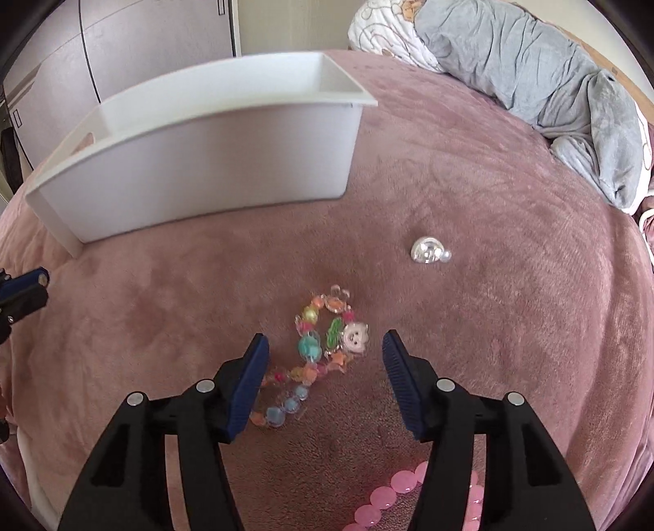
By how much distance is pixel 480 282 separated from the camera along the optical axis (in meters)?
0.151

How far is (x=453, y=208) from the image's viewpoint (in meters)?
0.195

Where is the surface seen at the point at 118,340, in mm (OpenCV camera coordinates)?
(-138, 46, 119)

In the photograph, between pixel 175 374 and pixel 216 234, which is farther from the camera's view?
pixel 216 234

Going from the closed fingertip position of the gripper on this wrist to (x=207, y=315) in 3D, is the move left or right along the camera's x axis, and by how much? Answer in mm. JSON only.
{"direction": "left", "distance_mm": 72}

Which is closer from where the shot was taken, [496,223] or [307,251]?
[307,251]

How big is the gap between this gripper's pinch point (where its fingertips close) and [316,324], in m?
0.013

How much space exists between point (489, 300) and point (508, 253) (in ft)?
0.194

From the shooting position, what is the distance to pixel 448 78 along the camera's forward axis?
0.562 meters

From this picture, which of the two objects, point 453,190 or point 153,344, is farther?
point 453,190

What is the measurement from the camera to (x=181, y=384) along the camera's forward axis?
0.112 metres

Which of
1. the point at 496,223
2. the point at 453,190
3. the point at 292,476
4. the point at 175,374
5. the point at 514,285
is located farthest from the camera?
the point at 453,190

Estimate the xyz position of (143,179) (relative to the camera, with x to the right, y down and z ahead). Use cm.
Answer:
(-13.1, -6.6, 13.6)

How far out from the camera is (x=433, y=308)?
14.3cm

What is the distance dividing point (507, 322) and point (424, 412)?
109 mm

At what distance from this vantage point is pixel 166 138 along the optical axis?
115mm

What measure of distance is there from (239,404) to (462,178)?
0.271 metres

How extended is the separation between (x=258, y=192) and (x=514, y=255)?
0.214m

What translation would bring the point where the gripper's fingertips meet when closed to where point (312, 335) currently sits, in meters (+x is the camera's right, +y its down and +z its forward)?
(-0.009, -0.002, 0.003)

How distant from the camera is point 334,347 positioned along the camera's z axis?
0.130m

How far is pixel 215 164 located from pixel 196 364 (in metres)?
0.128

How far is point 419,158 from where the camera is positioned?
0.245 meters

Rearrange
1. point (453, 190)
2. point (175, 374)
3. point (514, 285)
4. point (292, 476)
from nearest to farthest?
point (292, 476)
point (175, 374)
point (514, 285)
point (453, 190)

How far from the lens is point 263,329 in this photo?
13.5cm

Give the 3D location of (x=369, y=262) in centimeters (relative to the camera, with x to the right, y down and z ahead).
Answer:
(2.8, -0.6, 16.2)

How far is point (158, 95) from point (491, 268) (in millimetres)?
383

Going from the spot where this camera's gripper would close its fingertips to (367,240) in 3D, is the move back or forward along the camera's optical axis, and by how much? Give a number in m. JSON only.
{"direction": "forward", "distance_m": 0.044}
